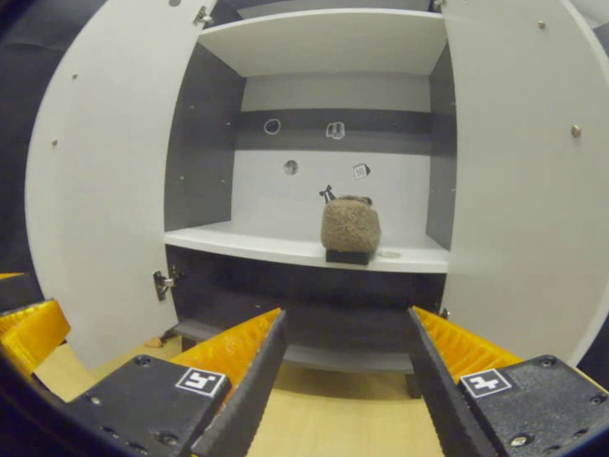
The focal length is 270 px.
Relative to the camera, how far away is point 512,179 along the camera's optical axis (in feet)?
0.565

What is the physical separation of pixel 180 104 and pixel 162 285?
0.368 metres

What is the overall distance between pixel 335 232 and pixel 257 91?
21.51 inches

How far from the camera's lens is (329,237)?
29.6 cm

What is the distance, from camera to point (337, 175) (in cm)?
59.1

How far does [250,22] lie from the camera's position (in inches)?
13.45

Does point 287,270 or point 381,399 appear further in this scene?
point 287,270

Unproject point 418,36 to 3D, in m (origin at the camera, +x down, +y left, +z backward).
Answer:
(-0.397, -0.192, -0.330)

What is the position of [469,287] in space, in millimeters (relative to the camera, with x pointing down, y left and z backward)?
(78, -178, -247)

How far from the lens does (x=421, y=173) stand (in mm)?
537

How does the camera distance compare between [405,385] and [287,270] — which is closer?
[405,385]

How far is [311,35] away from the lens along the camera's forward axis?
38.7 centimetres

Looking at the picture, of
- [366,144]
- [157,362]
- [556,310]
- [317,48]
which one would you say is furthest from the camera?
[366,144]

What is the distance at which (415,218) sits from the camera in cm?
55.8

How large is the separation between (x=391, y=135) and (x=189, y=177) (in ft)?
1.468

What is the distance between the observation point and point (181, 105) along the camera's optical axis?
1.361ft

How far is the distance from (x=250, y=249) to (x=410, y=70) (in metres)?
0.555

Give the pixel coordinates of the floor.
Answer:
(335, 442)
